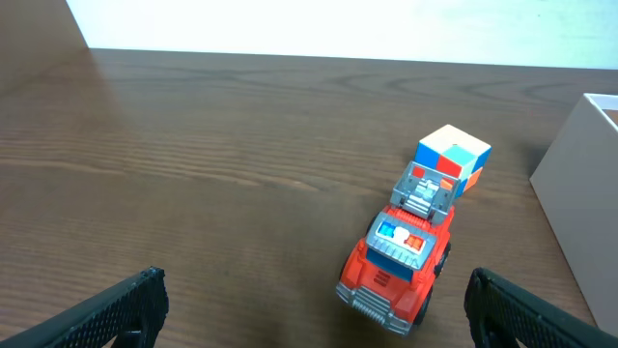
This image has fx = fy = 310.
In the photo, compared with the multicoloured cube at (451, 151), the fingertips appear lower.
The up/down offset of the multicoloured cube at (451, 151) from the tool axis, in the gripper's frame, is 4 cm down.
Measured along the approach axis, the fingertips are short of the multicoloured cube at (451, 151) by 20 cm.
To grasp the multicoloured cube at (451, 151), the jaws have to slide right.
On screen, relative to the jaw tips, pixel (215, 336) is lower.
